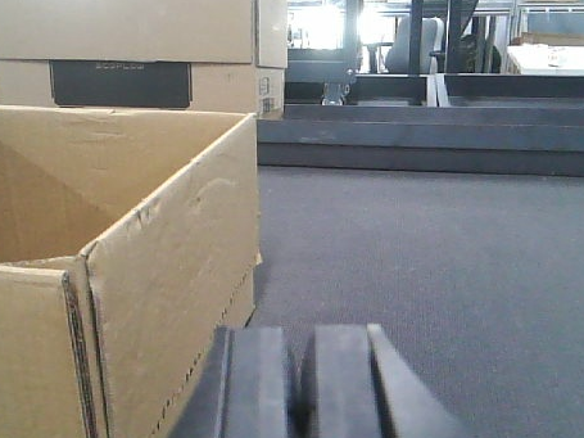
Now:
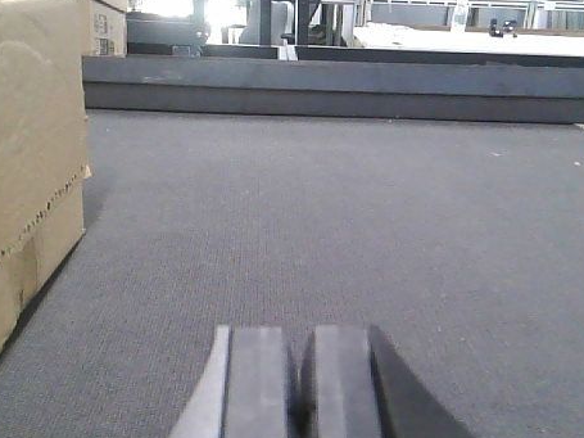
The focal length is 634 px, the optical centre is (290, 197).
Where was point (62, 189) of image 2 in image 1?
[240, 282]
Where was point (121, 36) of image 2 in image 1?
[280, 91]
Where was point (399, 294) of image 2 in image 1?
[548, 401]
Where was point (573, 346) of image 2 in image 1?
out of view
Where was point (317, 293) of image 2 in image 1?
[466, 393]
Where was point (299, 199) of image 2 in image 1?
[448, 277]
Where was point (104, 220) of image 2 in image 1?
[270, 294]
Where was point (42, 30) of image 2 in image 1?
[231, 160]
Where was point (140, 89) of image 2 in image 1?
[298, 148]
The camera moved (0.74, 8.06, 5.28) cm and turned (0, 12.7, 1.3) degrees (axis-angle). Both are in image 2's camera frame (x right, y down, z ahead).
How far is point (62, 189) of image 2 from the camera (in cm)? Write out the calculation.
In image 1: (240, 282)
Lens distortion: small
With the camera's turn undone = (240, 282) rotated by (0, -12.7, -1.3) degrees = (96, 288)
Parallax in y = 288 − 189 = 99 px
Pixels from centre = 288 − 197 = 91 px
Depth = (focal length × move down − pixels from centre × move ahead) / parallax = (634 × 8.06 − 91 × 5.28) / 99 = (5110.04 − 480.48) / 99 = 4629.56 / 99 = 46.8 cm
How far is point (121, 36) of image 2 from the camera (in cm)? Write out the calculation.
In image 1: (280, 91)
Lens distortion: small
With the camera's turn undone = (280, 91) rotated by (0, -12.7, -1.3) degrees = (134, 90)
Parallax in y = 90 − 36 = 54 px
Pixels from centre = 90 − 197 = -107 px
Depth = (focal length × move down − pixels from centre × move ahead) / parallax = (634 × 8.06 − (-107) × 5.28) / 54 = (5110.04 − (-564.96)) / 54 = 5675 / 54 = 105.1 cm
